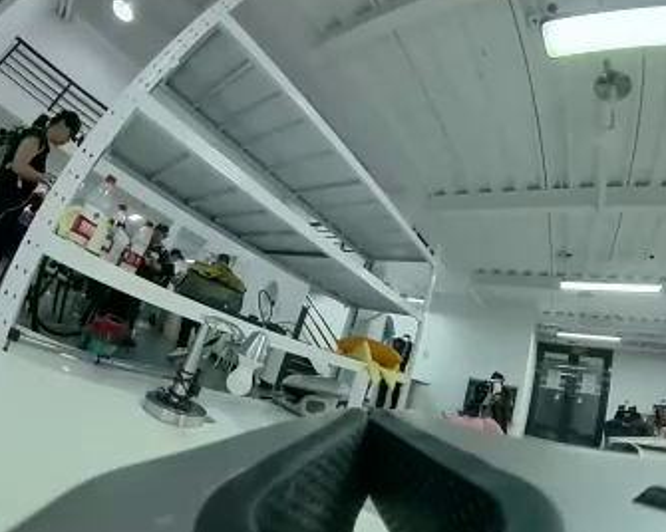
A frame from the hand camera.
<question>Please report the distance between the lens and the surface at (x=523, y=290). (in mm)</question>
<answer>roughly 3820 millimetres</answer>
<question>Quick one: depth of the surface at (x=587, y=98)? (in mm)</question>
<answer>roughly 1303 millimetres</answer>
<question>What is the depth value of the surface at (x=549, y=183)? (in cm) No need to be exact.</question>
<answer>roughly 209 centimetres</answer>
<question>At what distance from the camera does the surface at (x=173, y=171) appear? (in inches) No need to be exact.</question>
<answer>roughly 39 inches</answer>
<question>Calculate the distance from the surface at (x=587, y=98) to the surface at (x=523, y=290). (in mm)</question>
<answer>roughly 3128 millimetres</answer>
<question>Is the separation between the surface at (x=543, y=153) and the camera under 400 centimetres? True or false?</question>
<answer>true</answer>
